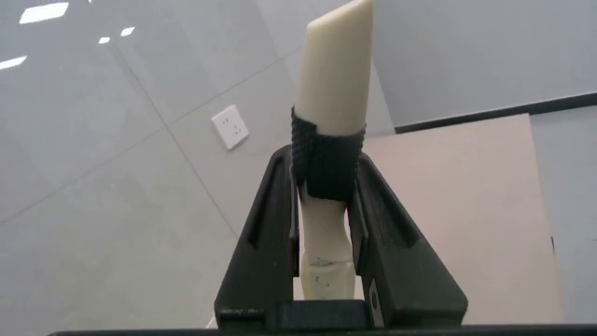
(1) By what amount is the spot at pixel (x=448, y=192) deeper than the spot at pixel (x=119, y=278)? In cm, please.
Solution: 24.6
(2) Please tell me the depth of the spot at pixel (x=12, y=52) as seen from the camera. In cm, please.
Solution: 43.0
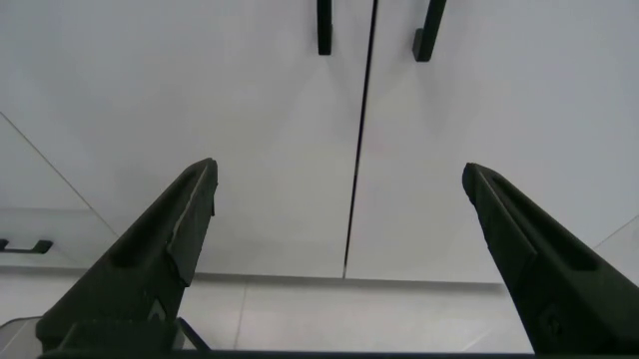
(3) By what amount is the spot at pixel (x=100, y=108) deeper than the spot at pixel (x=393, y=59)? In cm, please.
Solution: 6.8
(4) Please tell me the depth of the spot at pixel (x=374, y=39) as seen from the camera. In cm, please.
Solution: 25.4
